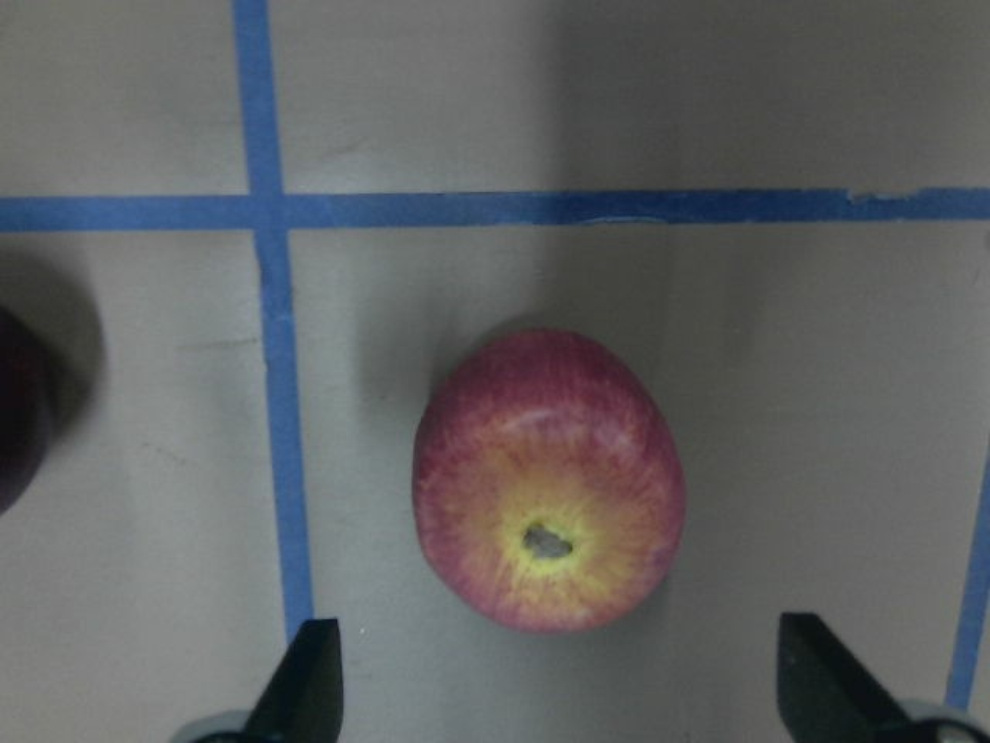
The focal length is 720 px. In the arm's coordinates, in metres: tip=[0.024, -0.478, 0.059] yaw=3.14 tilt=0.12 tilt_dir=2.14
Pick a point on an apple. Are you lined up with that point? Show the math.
Apple: at (548, 479)
Spot straight below the gripper: (545, 592)
Gap right in the picture ≈ 0.001 m
Gap up in the picture ≈ 0.030 m
Picture right, in the arm's axes = (cos(yaw), sin(yaw)) = (cos(3.14), sin(3.14)) = (-1.000, 0.002)
Picture up, in the arm's axes = (-sin(yaw), cos(yaw)) = (-0.002, -1.000)
Move = gap right · picture right + gap up · picture up = 0.001 · (-1.000, 0.002) + 0.030 · (-0.002, -1.000) = (-0.001, -0.030) m
New position = tip + move = (0.024, -0.478) + (-0.001, -0.030) = (0.023, -0.508) m
Length of the move = √((-0.001)² + (-0.030)²) = 0.030 m
Lined up (within 0.02 m)? 0.030 ≥ 0.02, so no
